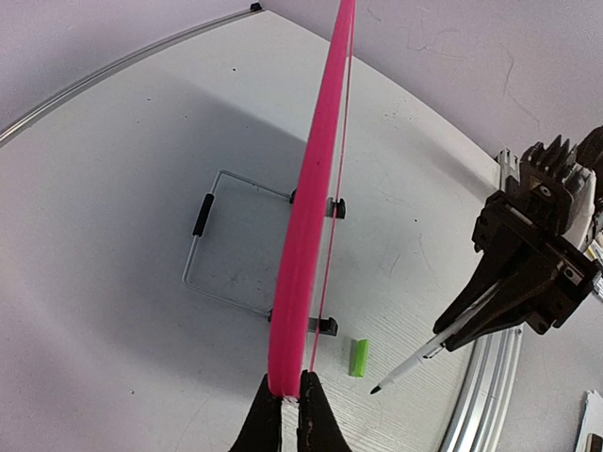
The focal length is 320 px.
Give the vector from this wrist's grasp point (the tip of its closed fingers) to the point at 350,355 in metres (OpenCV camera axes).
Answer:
(0.063, 0.098, 0.238)

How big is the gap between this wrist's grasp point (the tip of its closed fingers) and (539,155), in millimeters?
145

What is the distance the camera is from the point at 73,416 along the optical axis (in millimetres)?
214

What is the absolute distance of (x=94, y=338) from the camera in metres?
0.260

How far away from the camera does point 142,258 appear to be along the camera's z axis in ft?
1.045

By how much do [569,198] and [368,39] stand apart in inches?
27.59

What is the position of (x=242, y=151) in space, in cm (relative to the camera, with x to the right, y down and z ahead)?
(-7.1, -9.6, 43.3)

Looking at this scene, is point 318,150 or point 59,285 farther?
point 59,285

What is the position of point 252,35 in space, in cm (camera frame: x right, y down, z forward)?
(-8.8, -40.2, 61.5)

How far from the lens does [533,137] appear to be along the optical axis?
1.947 feet

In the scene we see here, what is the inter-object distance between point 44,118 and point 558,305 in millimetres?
628

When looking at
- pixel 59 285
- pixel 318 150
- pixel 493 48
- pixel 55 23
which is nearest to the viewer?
pixel 318 150

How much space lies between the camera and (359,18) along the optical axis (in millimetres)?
648

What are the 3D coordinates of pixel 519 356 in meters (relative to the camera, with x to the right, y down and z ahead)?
(0.352, 0.212, 0.383)

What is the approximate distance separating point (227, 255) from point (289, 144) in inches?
7.98

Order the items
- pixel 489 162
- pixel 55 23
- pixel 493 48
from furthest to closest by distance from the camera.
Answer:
pixel 489 162 → pixel 493 48 → pixel 55 23

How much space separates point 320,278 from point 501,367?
0.307 metres

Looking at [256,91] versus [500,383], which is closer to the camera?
[500,383]

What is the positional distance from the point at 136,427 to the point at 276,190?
1.051 feet

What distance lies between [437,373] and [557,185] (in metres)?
0.318

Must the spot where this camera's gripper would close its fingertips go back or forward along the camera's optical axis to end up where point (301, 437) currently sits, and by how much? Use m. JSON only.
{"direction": "back", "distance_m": 0.033}

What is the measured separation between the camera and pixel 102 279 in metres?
0.292

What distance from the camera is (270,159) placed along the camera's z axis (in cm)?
44.2

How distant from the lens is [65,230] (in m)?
0.302

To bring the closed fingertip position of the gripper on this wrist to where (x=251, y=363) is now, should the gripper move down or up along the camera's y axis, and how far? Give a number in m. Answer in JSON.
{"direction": "down", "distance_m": 0.092}

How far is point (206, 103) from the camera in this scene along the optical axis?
464mm

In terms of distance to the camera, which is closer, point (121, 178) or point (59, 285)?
point (59, 285)
